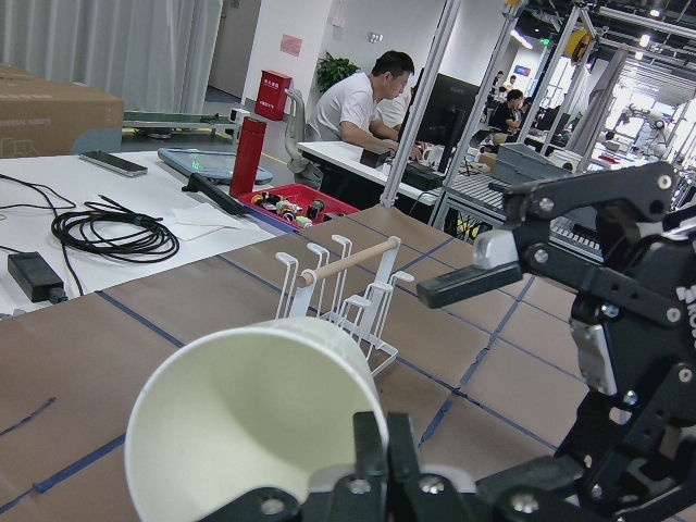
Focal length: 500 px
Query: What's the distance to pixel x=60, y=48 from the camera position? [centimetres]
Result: 342.0 centimetres
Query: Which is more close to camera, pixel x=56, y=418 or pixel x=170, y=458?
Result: pixel x=170, y=458
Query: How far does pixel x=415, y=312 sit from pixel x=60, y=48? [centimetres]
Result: 360.3 centimetres
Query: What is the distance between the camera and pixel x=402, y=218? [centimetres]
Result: 144.5 centimetres
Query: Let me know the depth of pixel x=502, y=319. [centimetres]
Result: 103.0 centimetres
